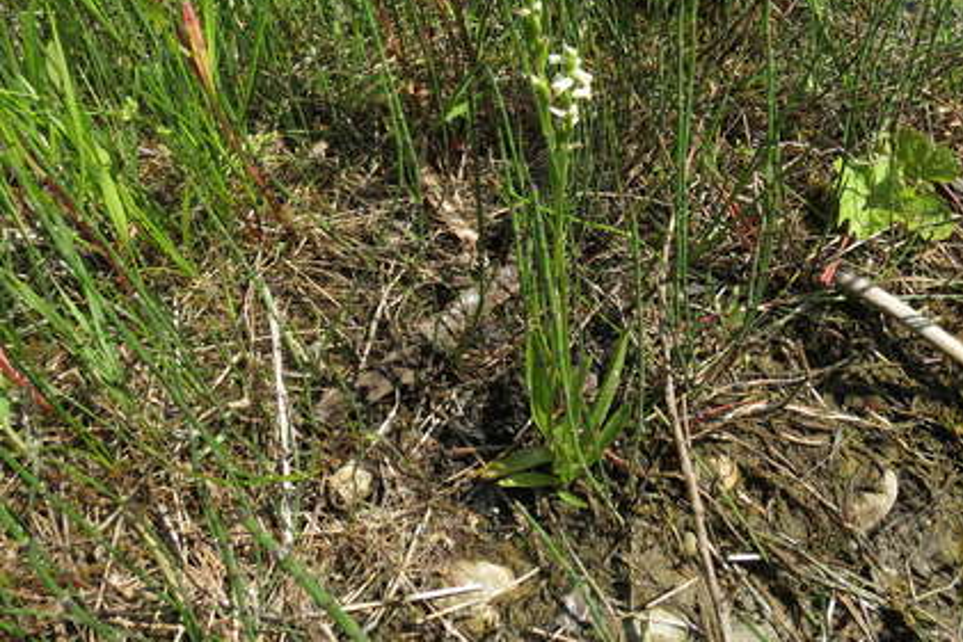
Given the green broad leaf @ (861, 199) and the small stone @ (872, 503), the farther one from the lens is the green broad leaf.
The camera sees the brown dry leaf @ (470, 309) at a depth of 51.0 cm.
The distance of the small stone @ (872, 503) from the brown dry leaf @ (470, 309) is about 20.3 cm.
